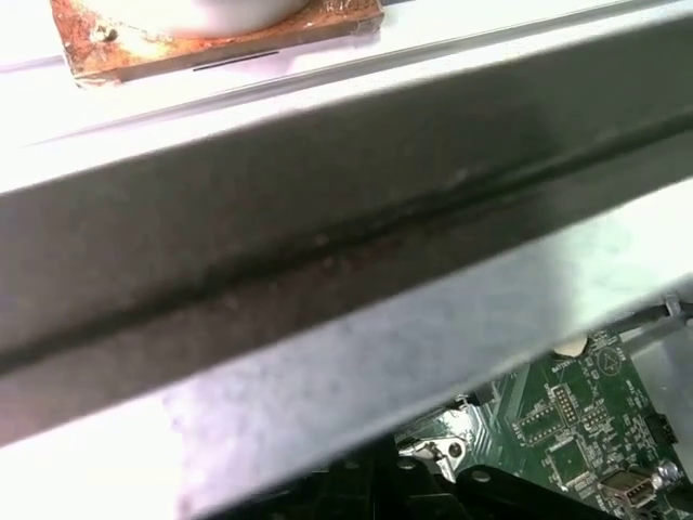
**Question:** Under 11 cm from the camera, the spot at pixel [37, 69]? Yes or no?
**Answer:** No

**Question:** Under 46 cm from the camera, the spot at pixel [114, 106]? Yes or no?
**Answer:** Yes

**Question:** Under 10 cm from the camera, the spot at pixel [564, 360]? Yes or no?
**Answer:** No

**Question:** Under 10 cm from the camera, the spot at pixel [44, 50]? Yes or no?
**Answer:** No

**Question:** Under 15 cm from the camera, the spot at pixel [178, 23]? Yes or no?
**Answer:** No

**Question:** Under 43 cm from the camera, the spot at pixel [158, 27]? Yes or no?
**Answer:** Yes

